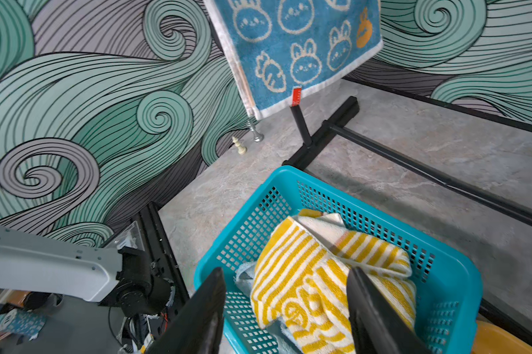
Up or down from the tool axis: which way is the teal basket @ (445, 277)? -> down
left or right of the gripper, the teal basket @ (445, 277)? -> right
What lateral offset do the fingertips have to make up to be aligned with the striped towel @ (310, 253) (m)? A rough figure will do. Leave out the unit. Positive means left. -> -0.04
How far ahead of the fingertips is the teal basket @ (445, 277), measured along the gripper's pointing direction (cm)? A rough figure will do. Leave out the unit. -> 14
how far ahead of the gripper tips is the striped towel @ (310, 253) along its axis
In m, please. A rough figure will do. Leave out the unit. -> 0.17
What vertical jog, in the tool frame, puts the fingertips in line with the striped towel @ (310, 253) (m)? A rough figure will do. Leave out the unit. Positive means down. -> 0.18
